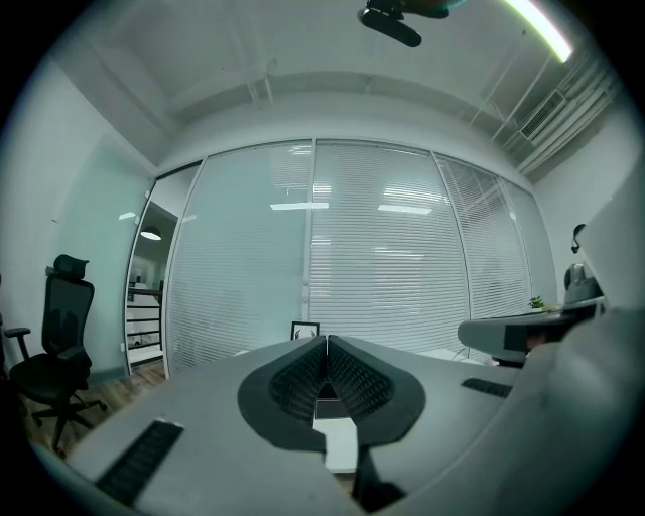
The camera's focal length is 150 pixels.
### Assess if the surface at (438,272) is at a larger distance from the camera than the surface at (268,192).
No

### Report the depth value at the surface at (382,271). In inches, please. Digits only.
34.3

### Quick one: depth of the surface at (327,244), in inches? Digits only.
36.0

### What depth does the camera see the surface at (246,226) at, in inches? Digits only.
37.7

